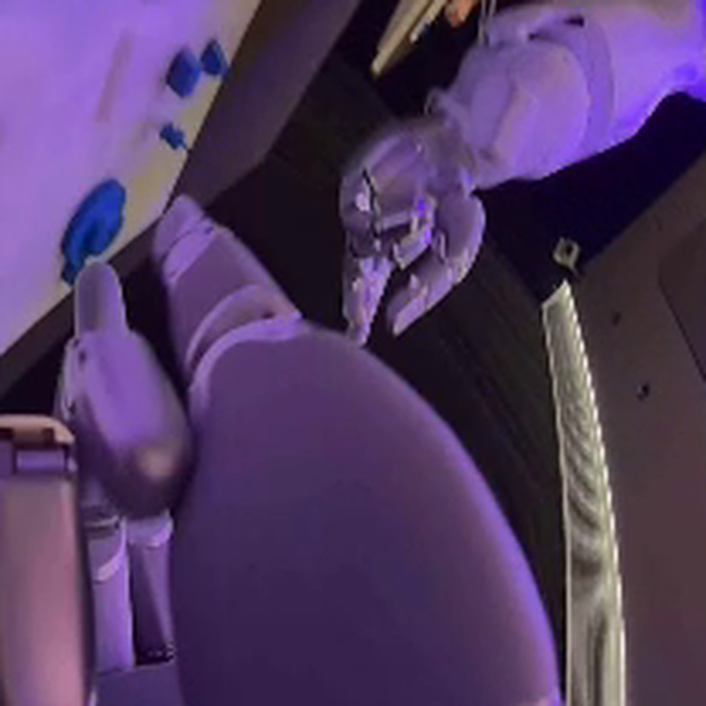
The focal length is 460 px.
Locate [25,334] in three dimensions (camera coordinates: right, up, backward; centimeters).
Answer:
(-26.3, 1.6, -30.5)

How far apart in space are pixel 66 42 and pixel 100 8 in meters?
0.02

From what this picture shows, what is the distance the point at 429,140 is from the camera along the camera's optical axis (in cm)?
33.1

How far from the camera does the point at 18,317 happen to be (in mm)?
276

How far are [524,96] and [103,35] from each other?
0.26 metres

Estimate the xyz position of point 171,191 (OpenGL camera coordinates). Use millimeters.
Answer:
(-186, 142, -450)

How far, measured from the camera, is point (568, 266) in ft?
9.42

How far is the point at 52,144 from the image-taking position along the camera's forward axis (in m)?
0.19

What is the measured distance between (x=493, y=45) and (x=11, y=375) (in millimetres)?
463

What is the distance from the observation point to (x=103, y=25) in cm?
17.3

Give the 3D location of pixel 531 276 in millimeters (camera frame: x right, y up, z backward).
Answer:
(1172, 395, -2960)

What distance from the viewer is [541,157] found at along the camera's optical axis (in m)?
0.32

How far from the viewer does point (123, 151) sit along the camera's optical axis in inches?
11.09

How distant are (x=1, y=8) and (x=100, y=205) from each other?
0.17 m

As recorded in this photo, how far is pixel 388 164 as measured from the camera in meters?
0.32

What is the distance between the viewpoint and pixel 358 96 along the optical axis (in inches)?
84.90
